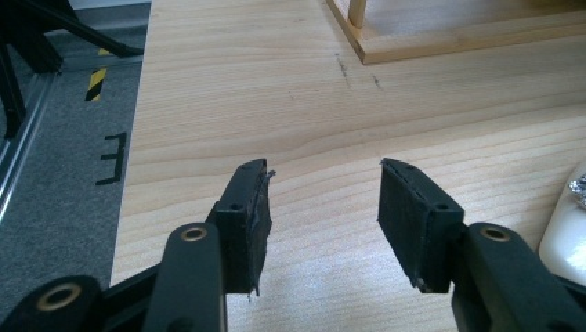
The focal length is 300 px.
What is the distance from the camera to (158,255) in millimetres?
149

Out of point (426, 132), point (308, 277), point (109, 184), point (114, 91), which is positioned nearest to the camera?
point (308, 277)

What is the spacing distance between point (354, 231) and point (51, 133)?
1290 mm

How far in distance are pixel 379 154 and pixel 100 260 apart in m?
0.885

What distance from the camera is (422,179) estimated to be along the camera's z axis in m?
0.085

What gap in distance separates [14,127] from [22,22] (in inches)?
15.50

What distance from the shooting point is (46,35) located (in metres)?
1.392

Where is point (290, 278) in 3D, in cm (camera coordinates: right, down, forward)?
(-0.1, 5.3, 14.1)

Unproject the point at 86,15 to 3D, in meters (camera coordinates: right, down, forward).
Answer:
(-1.003, -0.728, 1.441)

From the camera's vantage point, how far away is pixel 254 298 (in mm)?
137

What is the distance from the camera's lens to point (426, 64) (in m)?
0.233

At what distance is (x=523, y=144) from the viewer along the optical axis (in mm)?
187

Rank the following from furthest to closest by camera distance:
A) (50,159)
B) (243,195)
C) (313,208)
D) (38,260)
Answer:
(50,159) → (38,260) → (313,208) → (243,195)

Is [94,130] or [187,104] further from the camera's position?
[94,130]

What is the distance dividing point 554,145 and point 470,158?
5.7 centimetres

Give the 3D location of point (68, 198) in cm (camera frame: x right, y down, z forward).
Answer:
(-69.3, 9.9, 91.6)

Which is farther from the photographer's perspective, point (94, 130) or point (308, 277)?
point (94, 130)

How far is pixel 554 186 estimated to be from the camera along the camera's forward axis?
0.169 meters

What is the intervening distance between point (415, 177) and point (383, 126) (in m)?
0.116

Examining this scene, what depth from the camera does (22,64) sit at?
4.249 feet

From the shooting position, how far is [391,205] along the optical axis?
0.306 ft

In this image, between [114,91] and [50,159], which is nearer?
[50,159]

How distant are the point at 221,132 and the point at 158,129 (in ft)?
0.141
